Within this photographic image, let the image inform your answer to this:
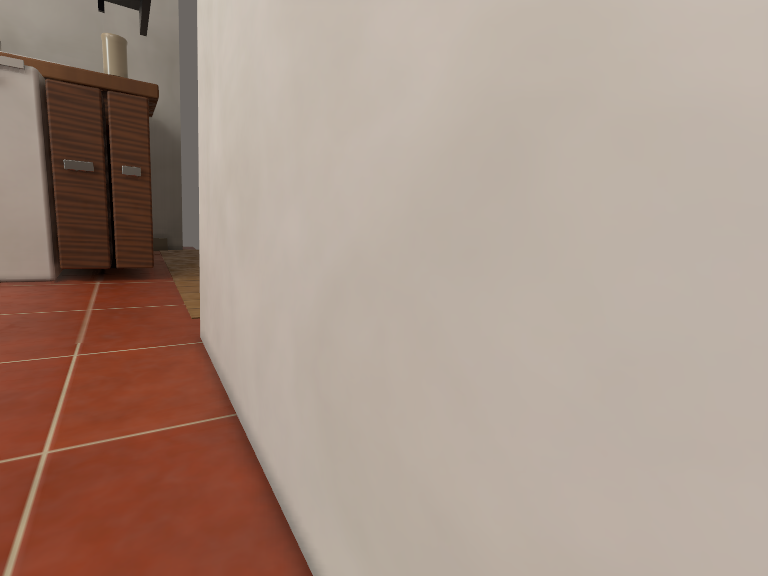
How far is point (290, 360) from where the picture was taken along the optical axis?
51.4cm

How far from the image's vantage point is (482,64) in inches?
8.69

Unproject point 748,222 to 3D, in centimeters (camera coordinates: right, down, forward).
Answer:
(11.9, -2.1, 12.8)

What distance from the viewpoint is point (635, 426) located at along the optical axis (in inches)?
6.30

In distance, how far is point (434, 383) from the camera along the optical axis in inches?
10.51

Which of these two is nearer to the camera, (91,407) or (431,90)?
(431,90)

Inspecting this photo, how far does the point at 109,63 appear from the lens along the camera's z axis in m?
1.884

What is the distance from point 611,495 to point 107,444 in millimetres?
789

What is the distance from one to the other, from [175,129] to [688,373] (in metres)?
3.197

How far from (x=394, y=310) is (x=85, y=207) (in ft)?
6.338

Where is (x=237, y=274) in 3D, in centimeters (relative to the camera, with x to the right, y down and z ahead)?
(-28.0, -2.6, 75.4)

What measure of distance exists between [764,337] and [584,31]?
0.140 metres

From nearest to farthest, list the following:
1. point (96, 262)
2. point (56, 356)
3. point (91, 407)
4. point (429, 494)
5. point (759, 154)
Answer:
point (759, 154) → point (429, 494) → point (91, 407) → point (56, 356) → point (96, 262)

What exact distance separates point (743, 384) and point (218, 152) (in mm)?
939

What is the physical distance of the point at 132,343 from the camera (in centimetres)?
112.2

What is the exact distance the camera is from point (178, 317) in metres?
1.384

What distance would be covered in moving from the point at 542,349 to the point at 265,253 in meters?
0.479

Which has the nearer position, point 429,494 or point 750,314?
point 750,314

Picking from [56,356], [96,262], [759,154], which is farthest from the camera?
[96,262]

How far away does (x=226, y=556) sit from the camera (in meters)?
0.489

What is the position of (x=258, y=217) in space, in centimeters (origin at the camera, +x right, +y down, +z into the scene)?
(-19.6, -11.0, 61.6)

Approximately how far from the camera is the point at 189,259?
2531mm
